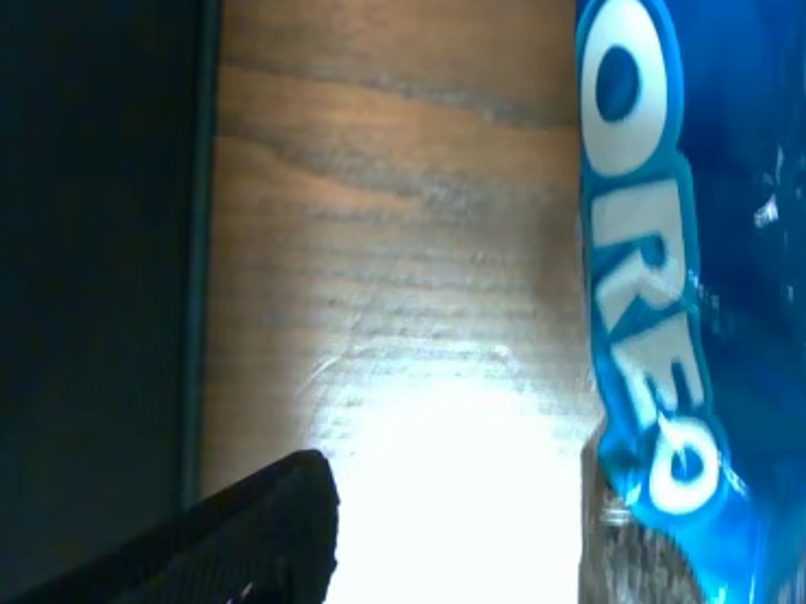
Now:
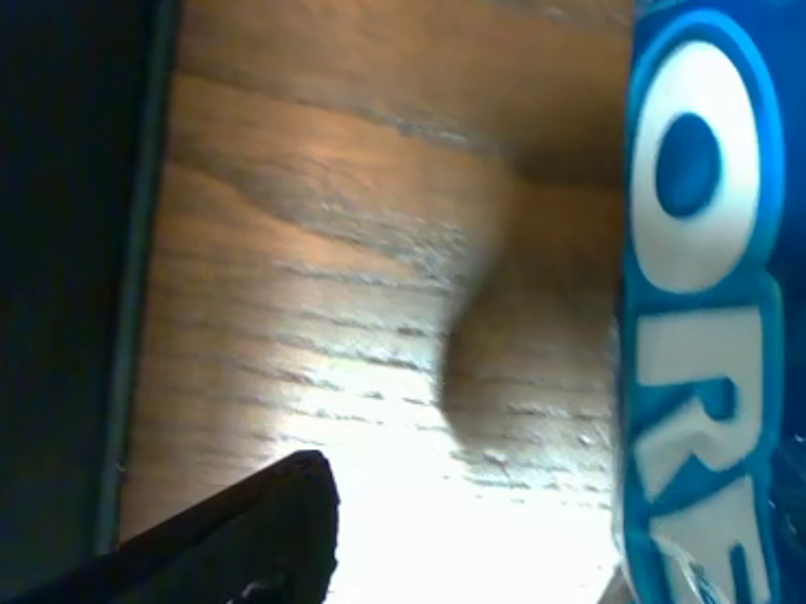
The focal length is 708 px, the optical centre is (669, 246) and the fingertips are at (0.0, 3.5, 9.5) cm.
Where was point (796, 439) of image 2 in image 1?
[712, 278]
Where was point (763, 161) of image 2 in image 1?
[669, 72]
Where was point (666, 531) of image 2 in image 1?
[623, 354]
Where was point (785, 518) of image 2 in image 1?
[712, 339]
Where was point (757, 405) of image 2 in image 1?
[678, 251]
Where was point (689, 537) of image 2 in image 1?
[641, 355]
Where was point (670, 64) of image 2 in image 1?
[601, 13]
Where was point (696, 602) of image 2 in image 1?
[651, 408]
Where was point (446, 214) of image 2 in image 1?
[444, 158]
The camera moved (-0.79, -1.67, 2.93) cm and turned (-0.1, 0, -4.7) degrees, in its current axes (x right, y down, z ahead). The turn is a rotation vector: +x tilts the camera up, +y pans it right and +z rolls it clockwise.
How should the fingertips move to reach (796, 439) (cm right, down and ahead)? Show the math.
Match in image 1: (712, 278)
Lens distortion: small
With the camera's turn undone = (712, 278) rotated by (0.1, 0, 4.7) degrees = (709, 280)
Disparity in y = 280 - 439 = -159 px
Pixels from centre = 280 - 246 = 34 px
Depth = (focal length * move down - pixels from centre * move ahead) / disparity = (708 * (-1.67) - 34 * 2.93) / (-159) = (-1182.36 - 99.62) / (-159) = -1281.98 / (-159) = 8.1 cm
Right of the camera = (x - centre x) * depth / focal length = (796 - 669) * 8.1 / 708 = 1.5 cm
Down from the camera = (y - centre y) * depth / focal length = (439 - 246) * 8.1 / 708 = 2.2 cm
From the fingertips = (right, down, depth) - fingertips = (1.5, 2.2, 8.1) - (0.0, 3.5, 9.5) = (1.5, -1.3, -1.4) cm
Is that point where the fingertips would close? maybe
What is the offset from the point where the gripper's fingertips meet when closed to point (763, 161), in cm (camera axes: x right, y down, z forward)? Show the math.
Match in image 1: (669, 72)
Lens distortion: small
With the camera's turn undone = (669, 72) rotated by (0.1, 0, 4.7) degrees = (683, 71)
Disparity in y = 71 - 161 = -90 px
Pixels from centre = 71 - 246 = -175 px
Depth = (focal length * move down - pixels from centre * move ahead) / disparity = (708 * (-1.67) - (-175) * 2.93) / (-90) = (-1182.36 - (-512.75)) / (-90) = -669.61 / (-90) = 7.4 cm
Right of the camera = (x - centre x) * depth / focal length = (763 - 669) * 7.4 / 708 = 1.0 cm
Down from the camera = (y - centre y) * depth / focal length = (161 - 246) * 7.4 / 708 = -0.9 cm
From the fingertips = (right, down, depth) - fingertips = (1.0, -0.9, 7.4) - (0.0, 3.5, 9.5) = (1.0, -4.4, -2.1) cm
Is that point where the fingertips would close? no
